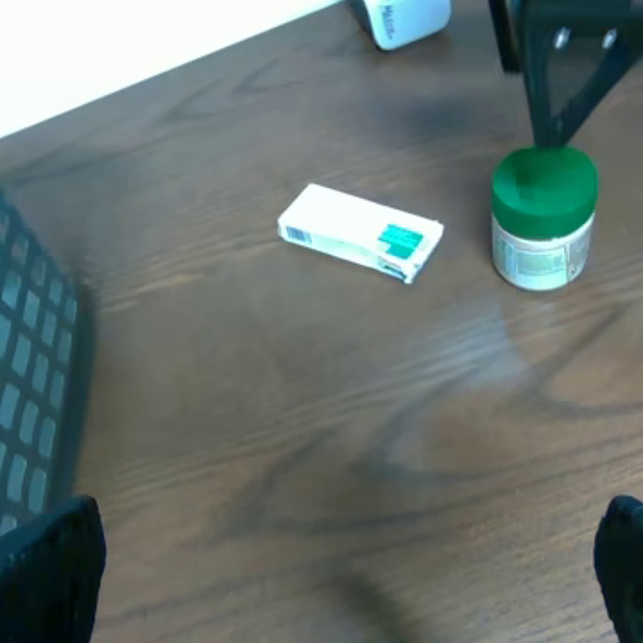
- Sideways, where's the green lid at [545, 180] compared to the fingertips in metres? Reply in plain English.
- Maybe 0.124 m right.
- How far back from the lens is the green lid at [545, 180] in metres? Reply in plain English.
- 0.367 m or so.
